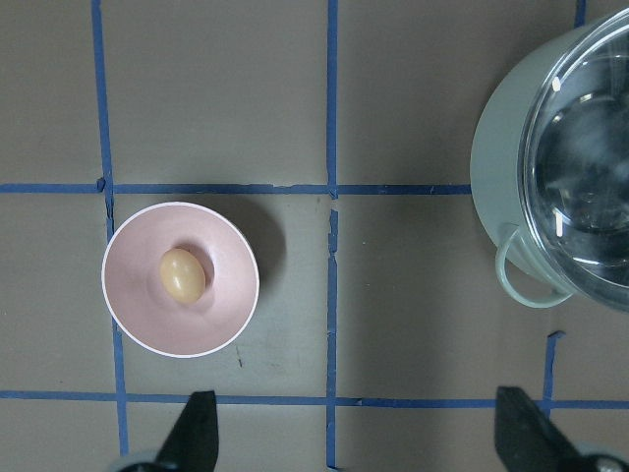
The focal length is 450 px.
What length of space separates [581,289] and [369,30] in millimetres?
306

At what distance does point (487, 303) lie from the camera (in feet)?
1.605

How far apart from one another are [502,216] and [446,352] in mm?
186

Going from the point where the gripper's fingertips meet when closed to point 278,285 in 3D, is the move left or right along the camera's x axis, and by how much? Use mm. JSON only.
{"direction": "left", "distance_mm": 56}

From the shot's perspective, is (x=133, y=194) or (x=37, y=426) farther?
(x=37, y=426)

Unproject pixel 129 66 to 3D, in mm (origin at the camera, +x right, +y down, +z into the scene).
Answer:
(-194, -172, 463)

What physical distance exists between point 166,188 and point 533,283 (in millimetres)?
401

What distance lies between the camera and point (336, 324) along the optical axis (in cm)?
49.8

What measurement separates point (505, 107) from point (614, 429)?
392 millimetres

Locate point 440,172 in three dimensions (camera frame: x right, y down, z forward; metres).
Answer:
(0.126, -0.065, 0.470)

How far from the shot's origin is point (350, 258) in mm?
487

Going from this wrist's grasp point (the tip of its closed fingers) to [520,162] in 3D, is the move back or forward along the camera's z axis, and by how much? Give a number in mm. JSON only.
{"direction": "forward", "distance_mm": 177}

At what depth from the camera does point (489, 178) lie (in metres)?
0.394

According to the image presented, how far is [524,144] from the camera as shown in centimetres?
33.6

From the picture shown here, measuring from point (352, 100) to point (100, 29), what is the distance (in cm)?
26.5

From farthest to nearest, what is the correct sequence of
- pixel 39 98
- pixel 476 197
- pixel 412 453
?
pixel 412 453 → pixel 39 98 → pixel 476 197

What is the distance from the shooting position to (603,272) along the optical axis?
40.7cm

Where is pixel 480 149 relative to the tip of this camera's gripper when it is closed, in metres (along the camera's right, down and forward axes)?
(0.135, -0.136, 0.254)

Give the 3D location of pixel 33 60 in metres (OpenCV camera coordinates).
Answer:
(-0.293, -0.180, 0.465)

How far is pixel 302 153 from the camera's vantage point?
1.548ft

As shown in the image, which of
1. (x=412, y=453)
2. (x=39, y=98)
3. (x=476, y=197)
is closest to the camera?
(x=476, y=197)

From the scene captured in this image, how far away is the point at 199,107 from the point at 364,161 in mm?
179

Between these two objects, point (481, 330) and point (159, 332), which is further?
point (481, 330)

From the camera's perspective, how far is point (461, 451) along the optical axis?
1.692 ft

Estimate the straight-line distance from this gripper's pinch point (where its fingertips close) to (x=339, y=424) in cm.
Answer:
38.8

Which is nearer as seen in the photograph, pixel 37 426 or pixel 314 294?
pixel 314 294

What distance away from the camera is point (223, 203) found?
0.483 meters
